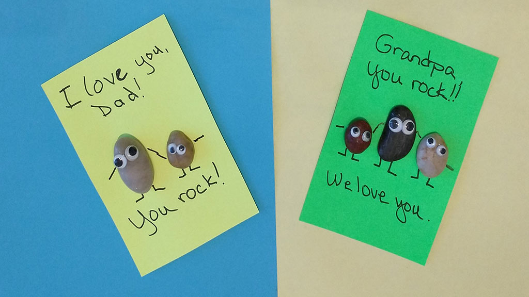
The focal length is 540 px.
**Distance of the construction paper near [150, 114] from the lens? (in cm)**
37.1cm

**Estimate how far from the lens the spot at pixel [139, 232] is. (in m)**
0.382m

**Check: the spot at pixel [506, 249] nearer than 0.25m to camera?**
No

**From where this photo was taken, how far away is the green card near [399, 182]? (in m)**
0.386m

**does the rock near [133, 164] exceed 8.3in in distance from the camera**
Yes

